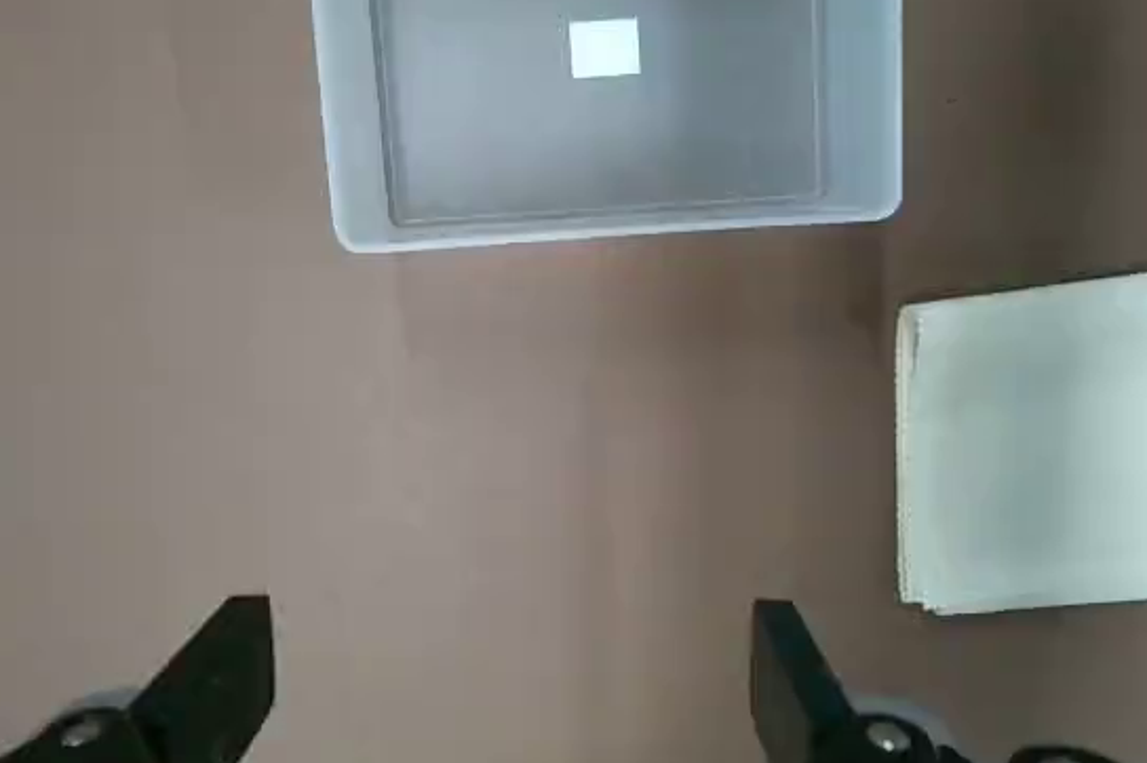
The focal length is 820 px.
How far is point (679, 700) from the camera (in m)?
0.613
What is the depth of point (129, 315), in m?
0.568
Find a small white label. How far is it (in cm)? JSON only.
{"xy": [606, 45], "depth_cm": 54.2}
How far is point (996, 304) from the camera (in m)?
0.555
